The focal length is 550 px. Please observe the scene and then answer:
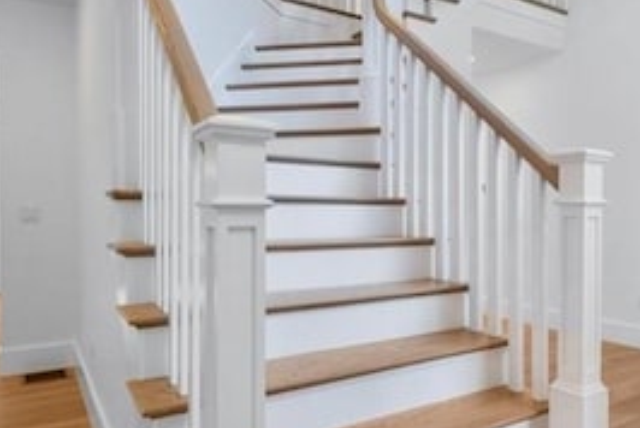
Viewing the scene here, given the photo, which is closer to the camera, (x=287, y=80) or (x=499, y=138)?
(x=499, y=138)

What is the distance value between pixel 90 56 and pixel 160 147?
5.52 feet

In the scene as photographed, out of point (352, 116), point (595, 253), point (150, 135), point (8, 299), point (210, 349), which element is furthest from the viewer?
point (8, 299)

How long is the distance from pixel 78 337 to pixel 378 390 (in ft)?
9.50

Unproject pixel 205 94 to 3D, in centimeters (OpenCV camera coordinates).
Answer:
(-24, -26, 130)

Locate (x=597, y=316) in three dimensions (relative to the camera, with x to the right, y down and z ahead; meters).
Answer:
(0.91, 0.33, 1.66)

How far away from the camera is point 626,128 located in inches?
154

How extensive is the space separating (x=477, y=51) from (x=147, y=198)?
139 inches

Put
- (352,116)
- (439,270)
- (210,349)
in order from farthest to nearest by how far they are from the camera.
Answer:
(352,116)
(439,270)
(210,349)

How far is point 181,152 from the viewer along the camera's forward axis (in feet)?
4.75

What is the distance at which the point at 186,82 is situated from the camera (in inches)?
53.6

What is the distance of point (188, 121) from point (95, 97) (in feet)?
5.92

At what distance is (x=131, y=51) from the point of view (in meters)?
2.21

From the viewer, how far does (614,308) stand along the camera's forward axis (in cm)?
398

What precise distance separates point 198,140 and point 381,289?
1152 mm

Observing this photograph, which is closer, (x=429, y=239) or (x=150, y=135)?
(x=150, y=135)

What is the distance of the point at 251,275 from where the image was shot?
3.66 feet

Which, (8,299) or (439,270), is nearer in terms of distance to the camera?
(439,270)

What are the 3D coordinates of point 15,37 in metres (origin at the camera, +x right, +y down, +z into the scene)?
(-1.95, -1.16, 4.04)

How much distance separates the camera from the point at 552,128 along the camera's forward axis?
4515 mm

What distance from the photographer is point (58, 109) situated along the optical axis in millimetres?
4187

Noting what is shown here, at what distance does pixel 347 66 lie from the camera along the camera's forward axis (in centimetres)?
350

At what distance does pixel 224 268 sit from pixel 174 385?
25.4 inches
